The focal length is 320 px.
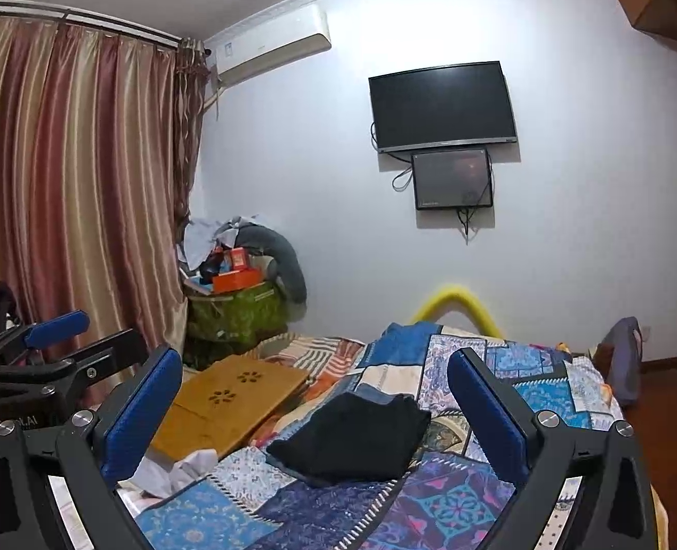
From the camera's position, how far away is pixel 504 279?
1.519 m

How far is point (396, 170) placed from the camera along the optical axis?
1.631 m

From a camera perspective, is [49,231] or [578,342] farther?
[578,342]

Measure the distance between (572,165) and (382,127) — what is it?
1051mm

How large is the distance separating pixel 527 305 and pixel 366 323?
94.8 centimetres

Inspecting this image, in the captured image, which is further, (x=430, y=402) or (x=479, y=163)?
(x=479, y=163)

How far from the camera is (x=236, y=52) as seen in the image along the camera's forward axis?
5.567 ft

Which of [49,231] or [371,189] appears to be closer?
[49,231]

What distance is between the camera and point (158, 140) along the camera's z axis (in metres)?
1.679

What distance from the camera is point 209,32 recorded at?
174.4 cm

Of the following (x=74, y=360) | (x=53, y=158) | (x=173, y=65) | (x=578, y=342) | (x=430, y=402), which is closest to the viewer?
(x=74, y=360)

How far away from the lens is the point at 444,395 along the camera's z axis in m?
0.717

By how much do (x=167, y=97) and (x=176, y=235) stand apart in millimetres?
1002

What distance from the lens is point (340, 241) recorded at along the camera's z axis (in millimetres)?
1842

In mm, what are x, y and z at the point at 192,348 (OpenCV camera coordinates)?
(-982, 506, 1957)

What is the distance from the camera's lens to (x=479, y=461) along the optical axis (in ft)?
1.469

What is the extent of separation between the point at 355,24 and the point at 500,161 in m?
1.178

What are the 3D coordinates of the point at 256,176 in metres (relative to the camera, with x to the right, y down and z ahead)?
(-0.534, -0.650, 1.979)

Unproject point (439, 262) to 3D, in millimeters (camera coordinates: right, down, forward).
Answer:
(543, -66, 1643)

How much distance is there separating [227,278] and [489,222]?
55.59 inches

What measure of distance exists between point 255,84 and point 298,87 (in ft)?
1.194

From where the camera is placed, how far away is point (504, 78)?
4.015 feet

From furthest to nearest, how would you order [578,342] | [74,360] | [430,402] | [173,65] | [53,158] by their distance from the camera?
[173,65]
[578,342]
[53,158]
[430,402]
[74,360]
